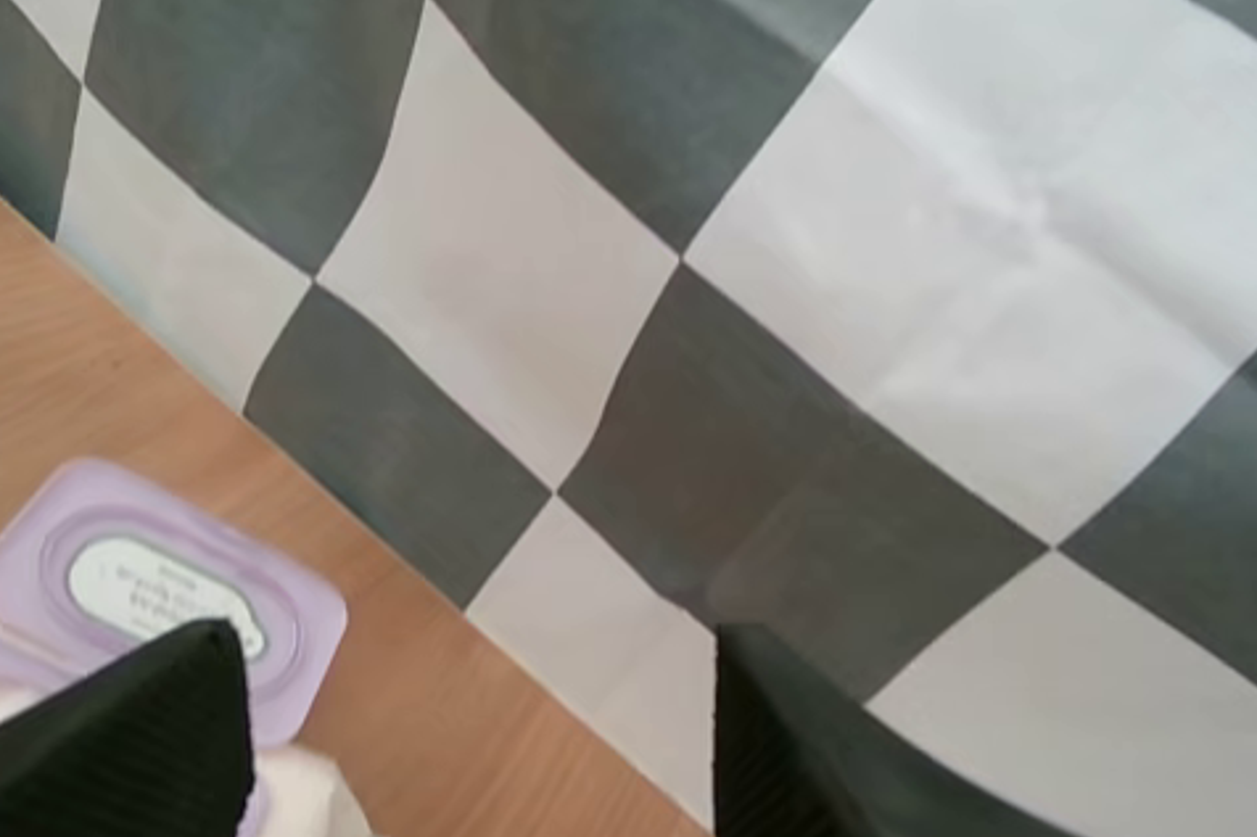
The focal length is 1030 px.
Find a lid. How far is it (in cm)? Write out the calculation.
Position in the image: (109, 561)
Edge pixels: (13, 520), (319, 687)
Span in the image = √((319 − 13)² + (687 − 520)²) = 349 px
True span ≈ 11.1 cm
Depth = focal length × true span / span in the image = 1030 × 11.1 / 349 = 32.8 cm
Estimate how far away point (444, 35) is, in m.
0.404
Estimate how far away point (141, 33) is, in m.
0.480
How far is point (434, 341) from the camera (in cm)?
47.4
